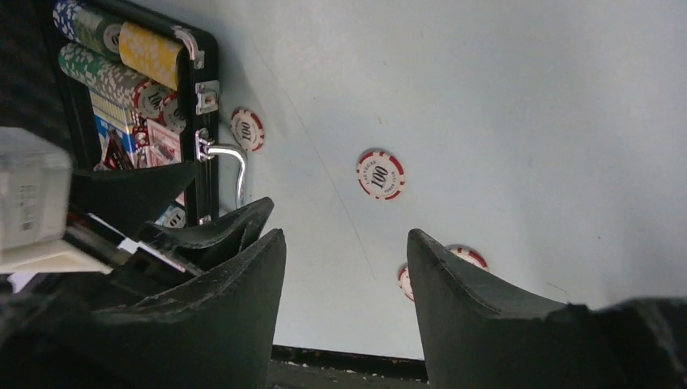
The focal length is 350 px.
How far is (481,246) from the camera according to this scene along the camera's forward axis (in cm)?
25.6

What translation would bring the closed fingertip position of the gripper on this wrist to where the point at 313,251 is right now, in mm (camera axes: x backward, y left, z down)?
(-205, 32, 39)

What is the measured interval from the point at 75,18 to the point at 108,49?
1.60 inches

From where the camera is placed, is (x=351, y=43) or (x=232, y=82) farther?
(x=232, y=82)

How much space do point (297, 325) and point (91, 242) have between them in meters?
0.294

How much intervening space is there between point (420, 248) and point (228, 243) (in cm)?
14.8

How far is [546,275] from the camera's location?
24.0cm

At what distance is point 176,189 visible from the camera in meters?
0.294

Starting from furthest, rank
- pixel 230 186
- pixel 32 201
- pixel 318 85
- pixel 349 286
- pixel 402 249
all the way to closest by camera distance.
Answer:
pixel 230 186, pixel 349 286, pixel 402 249, pixel 318 85, pixel 32 201

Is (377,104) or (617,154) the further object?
(377,104)

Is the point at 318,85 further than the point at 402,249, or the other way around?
the point at 402,249

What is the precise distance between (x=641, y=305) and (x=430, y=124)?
0.700 feet

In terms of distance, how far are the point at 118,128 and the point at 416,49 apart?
0.349 metres

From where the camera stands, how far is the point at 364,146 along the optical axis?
27.1 centimetres

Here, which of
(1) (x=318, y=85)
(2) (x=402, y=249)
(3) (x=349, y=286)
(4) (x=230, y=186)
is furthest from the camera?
(4) (x=230, y=186)

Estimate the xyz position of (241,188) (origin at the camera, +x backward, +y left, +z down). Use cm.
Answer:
(-35.8, 10.8, -0.7)

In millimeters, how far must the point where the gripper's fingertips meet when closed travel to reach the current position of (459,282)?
69

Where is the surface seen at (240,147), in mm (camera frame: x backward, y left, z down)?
(-342, 104, -47)

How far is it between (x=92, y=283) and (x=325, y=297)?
0.230 m

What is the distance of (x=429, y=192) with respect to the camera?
0.259m

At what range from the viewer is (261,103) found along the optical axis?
0.307m

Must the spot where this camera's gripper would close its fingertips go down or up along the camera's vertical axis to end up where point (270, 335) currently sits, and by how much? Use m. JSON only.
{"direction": "down", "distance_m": 0.030}

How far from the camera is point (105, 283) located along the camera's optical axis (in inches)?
7.22

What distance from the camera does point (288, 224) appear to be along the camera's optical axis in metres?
0.356

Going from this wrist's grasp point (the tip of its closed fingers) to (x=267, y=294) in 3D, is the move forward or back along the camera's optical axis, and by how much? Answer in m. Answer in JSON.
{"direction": "back", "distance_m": 0.033}

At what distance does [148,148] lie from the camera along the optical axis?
0.368 meters

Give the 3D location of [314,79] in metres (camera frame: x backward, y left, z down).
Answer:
(-0.269, 0.024, -0.089)
